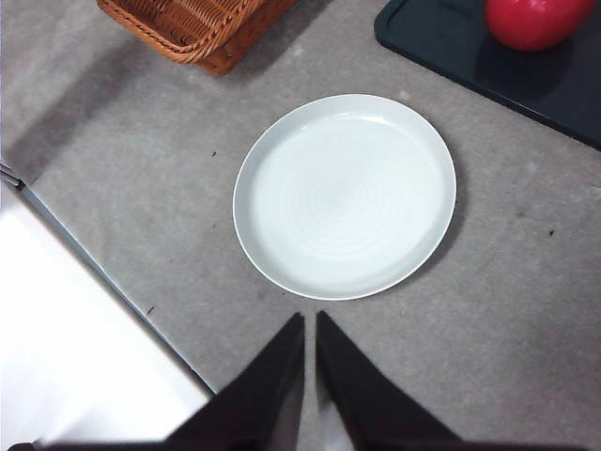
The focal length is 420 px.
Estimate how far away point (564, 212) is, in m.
0.314
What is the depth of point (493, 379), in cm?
28.9
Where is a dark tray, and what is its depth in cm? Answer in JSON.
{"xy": [551, 85], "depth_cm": 34.7}
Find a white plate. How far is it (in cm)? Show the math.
Position in the image: (345, 188)
Opposite edges: (234, 196), (454, 196)
Span in pixels = 454 - 234 = 220 px
Actual span ≈ 18.5 cm
Distance from the camera = focal length × actual span / span in pixels = 420 × 18.5 / 220 = 35.3 cm
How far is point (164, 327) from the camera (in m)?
0.366
